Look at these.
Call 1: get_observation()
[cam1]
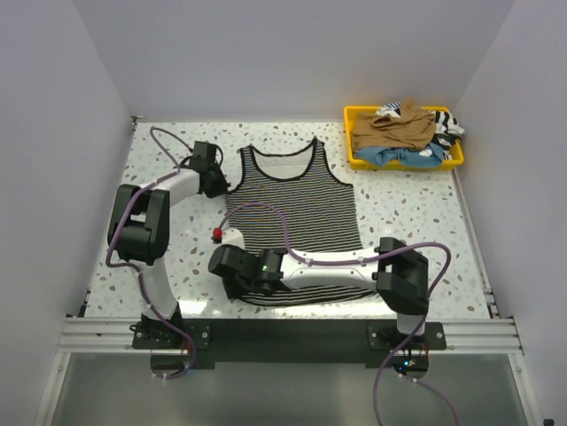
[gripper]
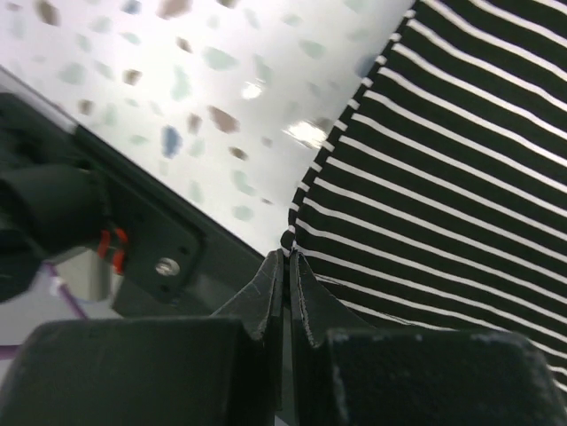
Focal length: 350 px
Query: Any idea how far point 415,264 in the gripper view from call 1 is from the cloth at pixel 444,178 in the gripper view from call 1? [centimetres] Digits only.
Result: 5.2
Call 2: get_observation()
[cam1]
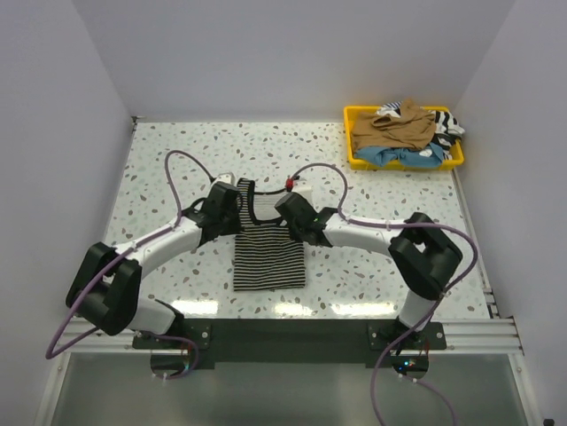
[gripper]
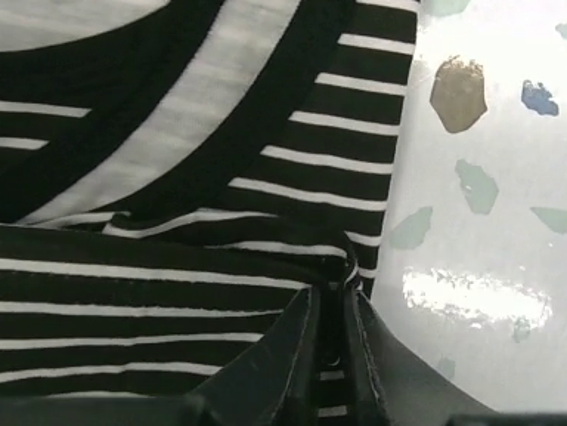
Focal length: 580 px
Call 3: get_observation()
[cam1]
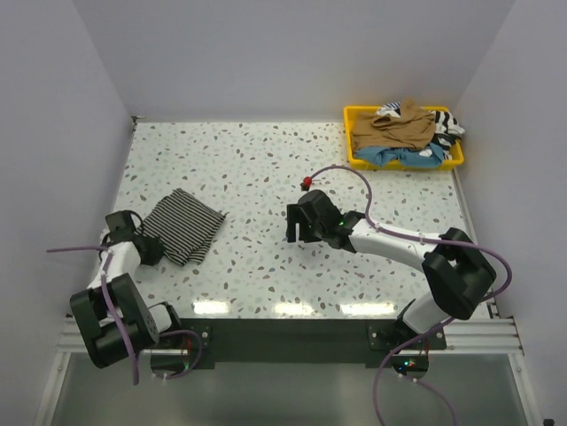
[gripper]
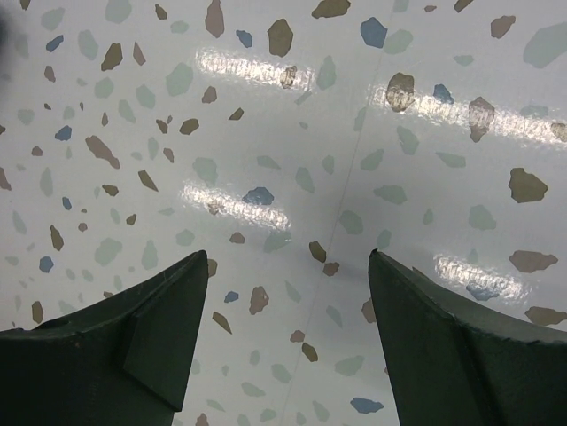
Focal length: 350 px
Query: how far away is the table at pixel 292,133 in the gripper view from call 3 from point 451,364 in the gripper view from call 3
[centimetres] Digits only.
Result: 15.0
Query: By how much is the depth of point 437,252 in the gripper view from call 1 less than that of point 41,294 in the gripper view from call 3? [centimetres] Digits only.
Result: 7.4
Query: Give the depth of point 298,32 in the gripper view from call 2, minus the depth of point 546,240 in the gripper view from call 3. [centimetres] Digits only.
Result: -3.5
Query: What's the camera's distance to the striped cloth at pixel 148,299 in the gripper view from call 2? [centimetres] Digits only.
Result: 14.8
